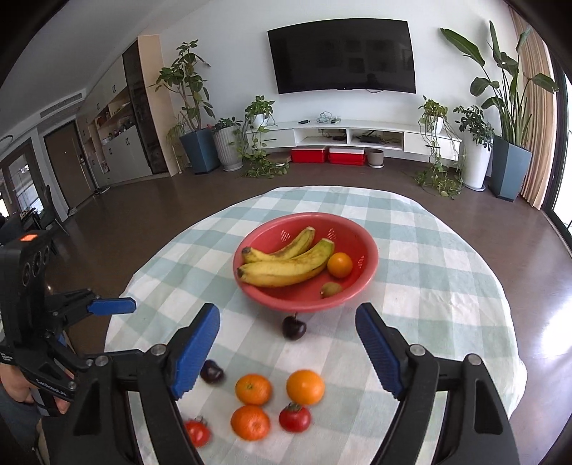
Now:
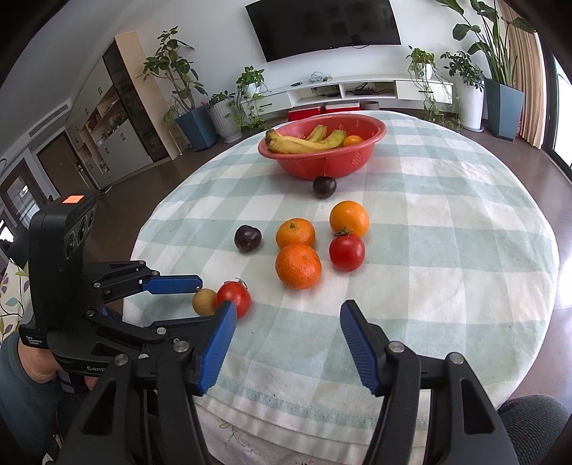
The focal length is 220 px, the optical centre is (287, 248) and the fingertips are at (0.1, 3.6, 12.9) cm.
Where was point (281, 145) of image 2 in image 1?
[254, 279]
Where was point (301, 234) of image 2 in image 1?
[257, 396]
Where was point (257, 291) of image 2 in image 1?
[216, 425]
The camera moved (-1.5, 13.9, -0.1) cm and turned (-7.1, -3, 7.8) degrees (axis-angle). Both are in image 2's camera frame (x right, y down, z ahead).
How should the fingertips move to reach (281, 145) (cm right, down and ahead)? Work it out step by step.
Same point in image 1: (254, 279)
Lens distortion: too large to triangulate
Depth ≈ 25.7 cm
Right of the camera ≈ -0.7 cm
Down from the camera ≈ -13.0 cm
Offset = (right, down, depth) - fingertips = (-0.7, -13.0, 25.7) - (0.1, 3.6, 12.9) = (-0.8, -16.6, 12.8) cm
Would closing now pinch that exact spot? no
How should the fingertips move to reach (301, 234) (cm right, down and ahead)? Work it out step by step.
Same point in image 1: (257, 396)
Lens distortion: too large to triangulate
Depth ≈ 20.1 cm
Right of the camera = (x - centre x) × depth / focal length = (301 - 287) × 20.1 / 220 = 1.3 cm
Down from the camera = (y - centre y) × depth / focal length = (234 - 248) × 20.1 / 220 = -1.3 cm
Offset = (right, down, depth) - fingertips = (1.3, -1.3, 20.1) - (0.1, 3.6, 12.9) = (1.2, -4.9, 7.2) cm
Would closing now pinch that exact spot? no
